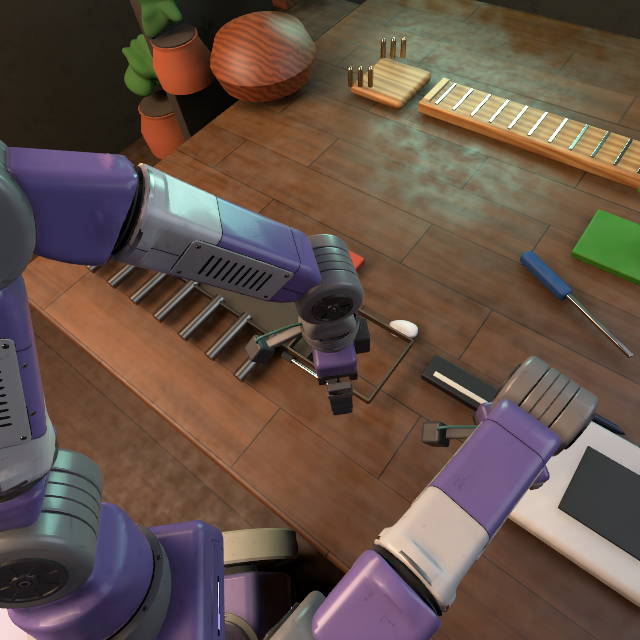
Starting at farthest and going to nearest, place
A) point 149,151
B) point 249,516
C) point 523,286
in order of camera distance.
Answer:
point 149,151, point 249,516, point 523,286

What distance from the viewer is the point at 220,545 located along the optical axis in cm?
63.6

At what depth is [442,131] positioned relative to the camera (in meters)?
1.265

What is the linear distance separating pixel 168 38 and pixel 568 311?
1.356 m

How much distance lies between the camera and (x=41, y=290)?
109.4 cm

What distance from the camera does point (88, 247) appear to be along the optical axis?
12.15 inches

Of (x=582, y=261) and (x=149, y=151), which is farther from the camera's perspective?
(x=149, y=151)

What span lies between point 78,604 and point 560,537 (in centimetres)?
64.7

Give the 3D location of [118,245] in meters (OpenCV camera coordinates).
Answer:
(-0.141, -0.052, 0.325)

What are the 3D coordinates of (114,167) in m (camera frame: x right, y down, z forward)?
(-0.135, -0.100, 0.305)

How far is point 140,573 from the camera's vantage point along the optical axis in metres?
0.512

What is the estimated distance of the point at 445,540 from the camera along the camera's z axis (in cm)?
34.2

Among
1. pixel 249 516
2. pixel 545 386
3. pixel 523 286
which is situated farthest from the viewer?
pixel 249 516

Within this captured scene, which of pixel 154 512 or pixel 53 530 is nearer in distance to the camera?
pixel 53 530

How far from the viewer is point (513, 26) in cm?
150.7

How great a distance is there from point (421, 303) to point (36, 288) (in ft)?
2.935

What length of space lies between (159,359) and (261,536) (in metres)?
0.532

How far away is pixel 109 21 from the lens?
7.171ft

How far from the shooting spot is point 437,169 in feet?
3.899

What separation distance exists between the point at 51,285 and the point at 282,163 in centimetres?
65.3

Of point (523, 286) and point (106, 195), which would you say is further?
point (523, 286)

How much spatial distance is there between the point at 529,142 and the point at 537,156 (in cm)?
4.2

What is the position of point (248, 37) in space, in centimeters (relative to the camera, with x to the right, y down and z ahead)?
(-19.7, -77.8, 127.7)
